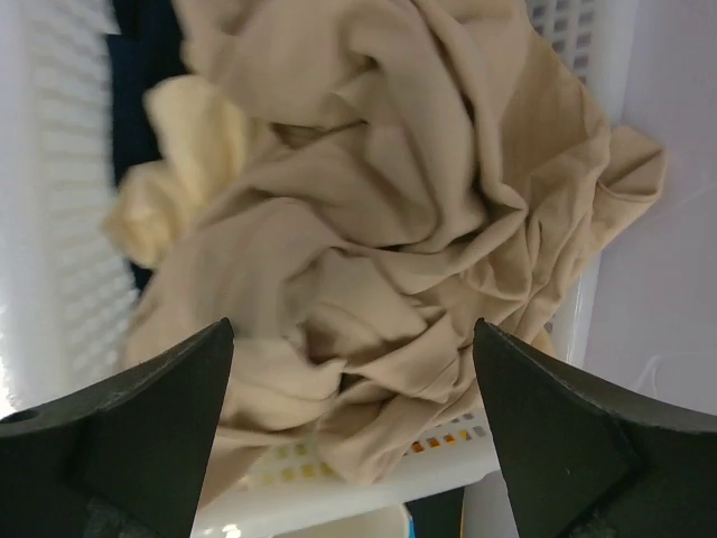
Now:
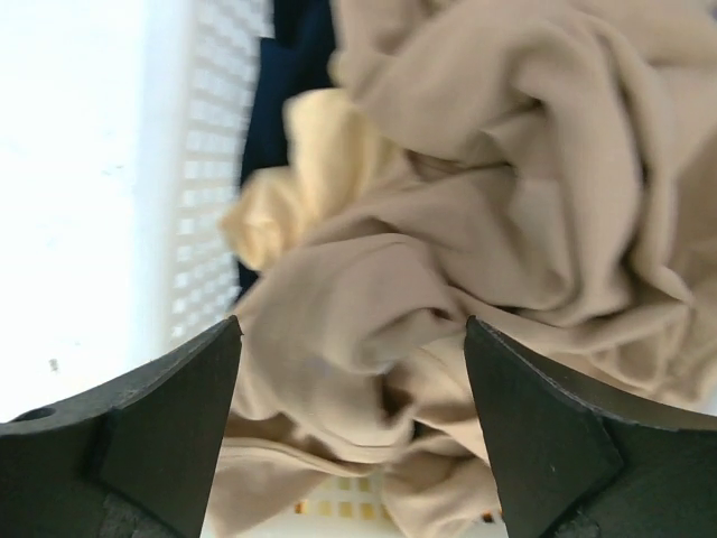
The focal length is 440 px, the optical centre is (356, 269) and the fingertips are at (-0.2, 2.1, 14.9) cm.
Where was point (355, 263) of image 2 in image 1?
[255, 231]
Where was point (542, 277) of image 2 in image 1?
[410, 214]
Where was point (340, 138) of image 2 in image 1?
[206, 122]
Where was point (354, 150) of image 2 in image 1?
[222, 133]
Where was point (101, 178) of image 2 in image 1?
out of view
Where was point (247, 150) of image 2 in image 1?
[115, 150]
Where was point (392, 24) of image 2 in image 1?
[231, 7]
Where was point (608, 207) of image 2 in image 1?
[447, 141]
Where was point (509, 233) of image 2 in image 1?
[376, 182]
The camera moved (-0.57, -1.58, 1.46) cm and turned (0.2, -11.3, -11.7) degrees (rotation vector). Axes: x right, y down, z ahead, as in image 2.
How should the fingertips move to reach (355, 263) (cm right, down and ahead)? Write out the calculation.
Match in image 1: (255, 231)
Lens distortion: small
With the camera's turn undone = (255, 231) rotated by (-0.2, 11.3, 11.7) degrees = (352, 223)
Parallax in y = 223 - 263 = -40 px
Pixels from centre = 223 - 269 = -46 px
Depth = (focal length * move down - pixels from centre * move ahead) / parallax = (440 * (-1.58) - (-46) * 1.46) / (-40) = (-695.2 - (-67.16)) / (-40) = -628.04 / (-40) = 15.7 cm
Right of the camera = (x - centre x) * depth / focal length = (355 - 356) * 15.7 / 440 = 0.0 cm
Down from the camera = (y - centre y) * depth / focal length = (263 - 269) * 15.7 / 440 = -0.2 cm
Offset = (right, down, depth) - fingertips = (0.0, -0.2, 15.7) - (-0.2, 2.1, 14.9) = (0.2, -2.3, 0.8) cm
Between the fingers? no
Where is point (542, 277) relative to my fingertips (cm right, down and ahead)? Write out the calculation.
Match in image 1: (410, 214)
Lens distortion: small
With the camera's turn undone = (410, 214) rotated by (-0.2, 11.3, 11.7) degrees = (511, 235)
Parallax in y = 235 - 277 = -42 px
Pixels from centre = 235 - 269 = -34 px
Depth = (focal length * move down - pixels from centre * move ahead) / parallax = (440 * (-1.58) - (-34) * 1.46) / (-42) = (-695.2 - (-49.64)) / (-42) = -645.56 / (-42) = 15.4 cm
Right of the camera = (x - centre x) * depth / focal length = (542 - 356) * 15.4 / 440 = 6.5 cm
Down from the camera = (y - centre y) * depth / focal length = (277 - 269) * 15.4 / 440 = 0.3 cm
Offset = (right, down, depth) - fingertips = (6.5, 0.3, 15.4) - (-0.2, 2.1, 14.9) = (6.7, -1.8, 0.5) cm
Between the fingers? no
